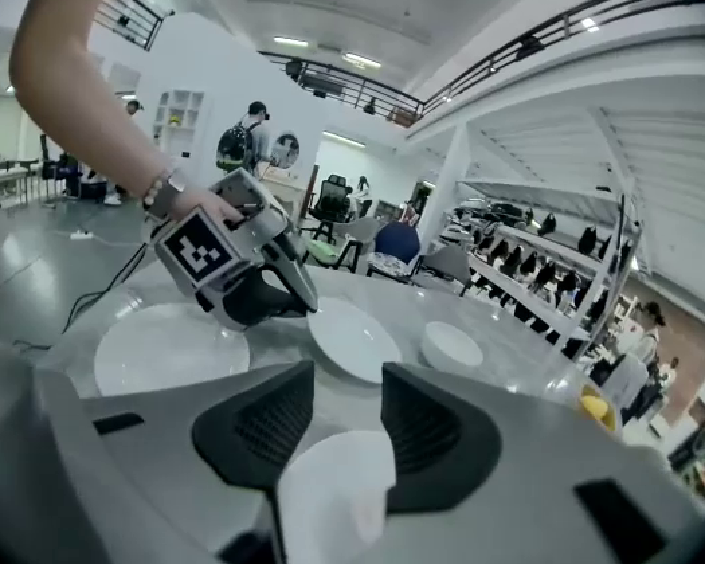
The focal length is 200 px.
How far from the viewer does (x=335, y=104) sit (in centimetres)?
345.6

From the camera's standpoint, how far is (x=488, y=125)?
1.782 m

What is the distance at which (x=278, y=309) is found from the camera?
235 mm

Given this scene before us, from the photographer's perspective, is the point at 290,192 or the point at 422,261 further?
the point at 290,192

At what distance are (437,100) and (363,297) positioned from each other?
5.191m

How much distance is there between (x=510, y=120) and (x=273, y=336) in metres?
2.782

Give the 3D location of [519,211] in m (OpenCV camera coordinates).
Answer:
(1.531, -0.611, 1.502)

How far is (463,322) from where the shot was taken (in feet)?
1.698

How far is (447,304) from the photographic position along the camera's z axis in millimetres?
605

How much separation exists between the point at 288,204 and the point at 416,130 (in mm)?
3085

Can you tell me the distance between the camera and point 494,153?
2.498m

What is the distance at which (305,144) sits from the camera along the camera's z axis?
2.772m

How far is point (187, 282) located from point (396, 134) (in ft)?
17.382

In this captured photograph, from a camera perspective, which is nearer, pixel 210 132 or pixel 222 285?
pixel 222 285

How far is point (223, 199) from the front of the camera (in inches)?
8.28

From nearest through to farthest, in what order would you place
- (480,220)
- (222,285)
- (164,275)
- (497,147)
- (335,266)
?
(222,285) < (164,275) < (335,266) < (480,220) < (497,147)

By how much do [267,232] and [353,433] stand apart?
0.205 metres

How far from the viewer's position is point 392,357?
0.284 m

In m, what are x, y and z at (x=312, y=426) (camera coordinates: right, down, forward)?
(-0.036, 0.135, 0.167)

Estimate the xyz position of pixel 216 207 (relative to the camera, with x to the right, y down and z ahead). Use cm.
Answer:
(-14.2, -7.6, 17.8)

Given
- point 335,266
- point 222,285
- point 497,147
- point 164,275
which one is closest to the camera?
point 222,285

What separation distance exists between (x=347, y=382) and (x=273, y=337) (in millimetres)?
108

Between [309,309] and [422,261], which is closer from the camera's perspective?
[309,309]
